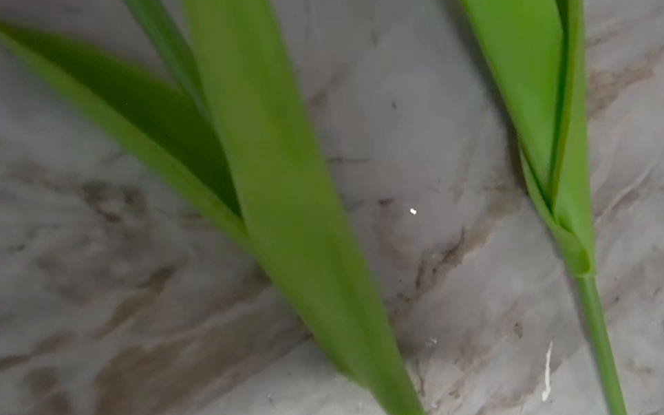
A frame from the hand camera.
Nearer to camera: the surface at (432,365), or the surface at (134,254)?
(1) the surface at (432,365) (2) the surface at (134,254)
(2) the surface at (134,254)

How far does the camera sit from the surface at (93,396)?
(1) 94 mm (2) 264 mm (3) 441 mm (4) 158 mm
(1) 94 mm

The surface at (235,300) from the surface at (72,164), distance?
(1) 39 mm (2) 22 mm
(1) 39 mm

